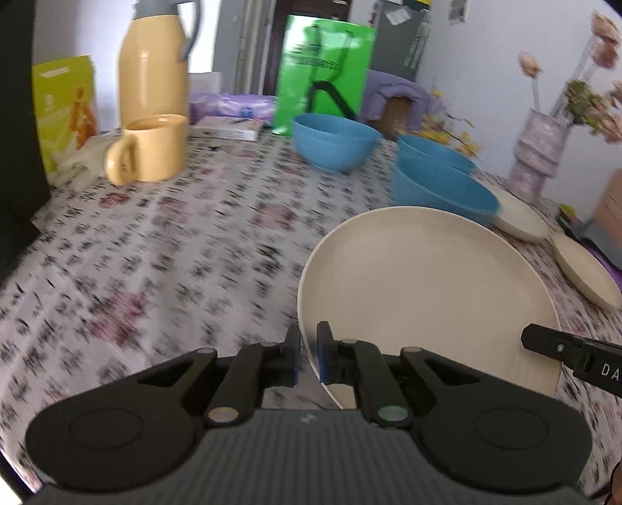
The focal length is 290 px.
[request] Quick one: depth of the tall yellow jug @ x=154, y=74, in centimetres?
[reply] The tall yellow jug @ x=154, y=74 sits about 36.0 cm away.
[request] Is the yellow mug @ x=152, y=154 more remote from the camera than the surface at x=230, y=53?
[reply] No.
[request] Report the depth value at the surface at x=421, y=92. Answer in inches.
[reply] Around 41.3 in.
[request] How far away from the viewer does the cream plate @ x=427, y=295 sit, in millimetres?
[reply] 211 mm, roughly.
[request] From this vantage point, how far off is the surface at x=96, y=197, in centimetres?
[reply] That's 29.9 cm.
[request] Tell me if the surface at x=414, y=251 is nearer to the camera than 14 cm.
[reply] No.
